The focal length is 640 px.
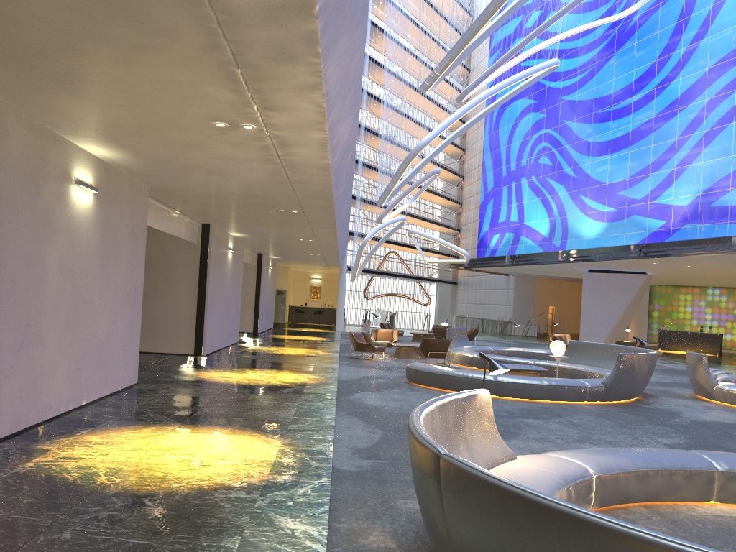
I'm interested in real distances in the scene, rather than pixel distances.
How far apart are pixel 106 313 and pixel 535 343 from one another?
26774mm

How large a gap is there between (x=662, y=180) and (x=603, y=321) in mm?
9001

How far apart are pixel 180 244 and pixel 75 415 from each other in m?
8.88

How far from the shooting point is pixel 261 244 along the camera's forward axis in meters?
22.7

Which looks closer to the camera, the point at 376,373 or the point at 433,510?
the point at 433,510

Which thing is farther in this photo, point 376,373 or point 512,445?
point 376,373

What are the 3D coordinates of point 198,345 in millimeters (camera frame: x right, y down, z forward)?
(-4400, 1232, 16488)

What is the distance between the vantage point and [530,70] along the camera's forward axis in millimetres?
26645

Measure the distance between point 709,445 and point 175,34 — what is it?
27.0ft

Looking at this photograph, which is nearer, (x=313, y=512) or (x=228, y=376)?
(x=313, y=512)

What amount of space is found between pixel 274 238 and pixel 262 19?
1590 centimetres

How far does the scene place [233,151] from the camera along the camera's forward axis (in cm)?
796

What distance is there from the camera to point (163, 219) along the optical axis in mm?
13336

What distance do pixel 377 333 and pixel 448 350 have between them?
162 inches

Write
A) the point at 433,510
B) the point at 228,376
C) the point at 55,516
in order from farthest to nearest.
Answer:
1. the point at 228,376
2. the point at 55,516
3. the point at 433,510

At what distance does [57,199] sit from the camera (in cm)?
766

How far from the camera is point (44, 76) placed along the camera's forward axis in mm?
5485

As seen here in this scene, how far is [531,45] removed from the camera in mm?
38042

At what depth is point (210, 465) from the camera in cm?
621

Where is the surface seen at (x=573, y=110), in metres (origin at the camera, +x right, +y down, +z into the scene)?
(10.94, -9.96, 33.85)

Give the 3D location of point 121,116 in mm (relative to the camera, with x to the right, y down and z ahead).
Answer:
(-2565, -1887, 6618)

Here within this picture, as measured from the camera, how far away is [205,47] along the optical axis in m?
4.61

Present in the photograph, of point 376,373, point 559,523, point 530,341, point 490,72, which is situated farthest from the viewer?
point 530,341
